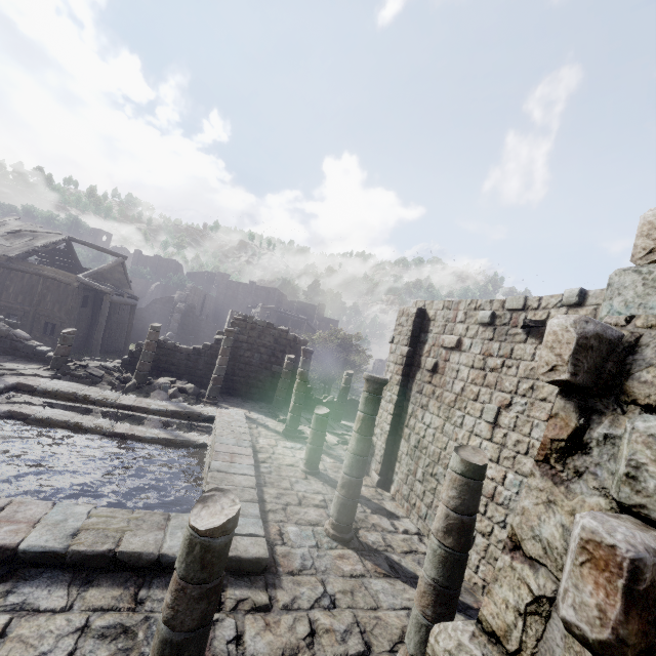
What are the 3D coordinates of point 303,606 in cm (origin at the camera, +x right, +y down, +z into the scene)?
(-41, 469, 552)

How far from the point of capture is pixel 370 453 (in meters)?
12.6

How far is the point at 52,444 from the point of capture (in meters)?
9.24

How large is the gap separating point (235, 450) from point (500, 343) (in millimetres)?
8489

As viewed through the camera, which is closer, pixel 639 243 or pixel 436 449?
pixel 639 243

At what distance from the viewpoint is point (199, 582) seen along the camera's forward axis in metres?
3.56

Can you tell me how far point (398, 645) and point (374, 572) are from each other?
5.72 feet

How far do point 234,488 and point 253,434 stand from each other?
17.8 ft

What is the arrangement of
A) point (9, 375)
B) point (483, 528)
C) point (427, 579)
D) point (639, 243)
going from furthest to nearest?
point (9, 375) → point (483, 528) → point (427, 579) → point (639, 243)

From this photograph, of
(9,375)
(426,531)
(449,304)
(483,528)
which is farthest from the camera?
(9,375)

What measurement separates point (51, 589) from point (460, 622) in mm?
5899

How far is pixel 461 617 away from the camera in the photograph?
629cm

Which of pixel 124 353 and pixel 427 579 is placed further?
pixel 124 353

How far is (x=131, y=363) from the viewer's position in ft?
59.0

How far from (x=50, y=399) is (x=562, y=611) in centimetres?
1567

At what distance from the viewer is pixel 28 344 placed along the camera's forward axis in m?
16.6

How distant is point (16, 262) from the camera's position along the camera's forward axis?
912 inches

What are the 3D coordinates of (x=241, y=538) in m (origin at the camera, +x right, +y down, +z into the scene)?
(-1.68, 4.08, 6.35)

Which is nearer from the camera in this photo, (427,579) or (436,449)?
(427,579)

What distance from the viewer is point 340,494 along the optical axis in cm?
790

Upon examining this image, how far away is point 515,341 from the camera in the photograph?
319 inches

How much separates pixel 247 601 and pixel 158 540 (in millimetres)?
1844

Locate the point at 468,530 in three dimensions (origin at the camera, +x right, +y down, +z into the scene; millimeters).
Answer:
(1994, 2864, 4641)
